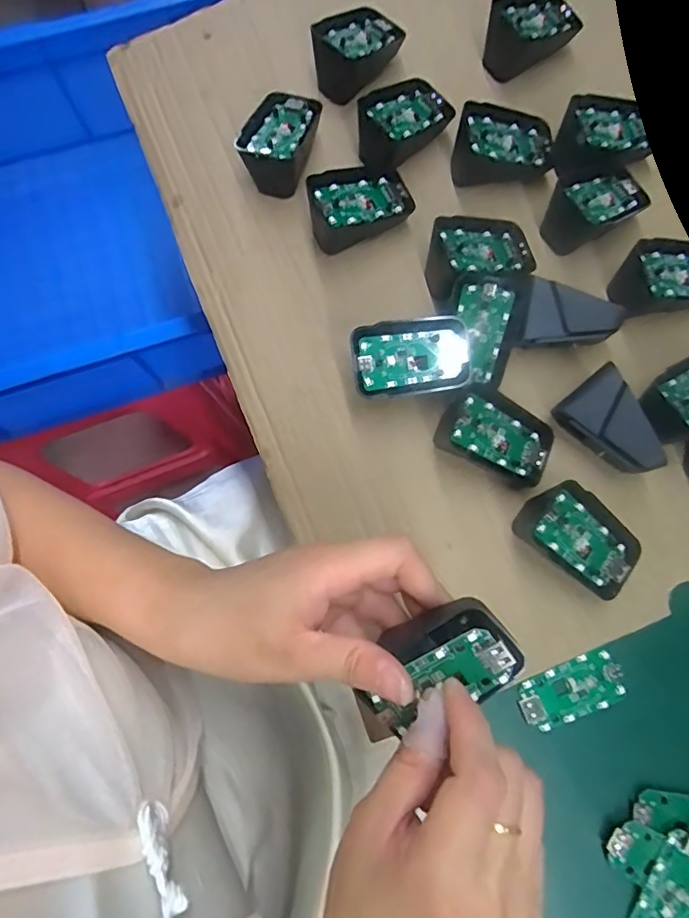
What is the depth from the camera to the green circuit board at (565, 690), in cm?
31.2
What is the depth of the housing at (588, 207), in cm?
36.3
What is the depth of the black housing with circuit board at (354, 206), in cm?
36.2
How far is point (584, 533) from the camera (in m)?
0.295
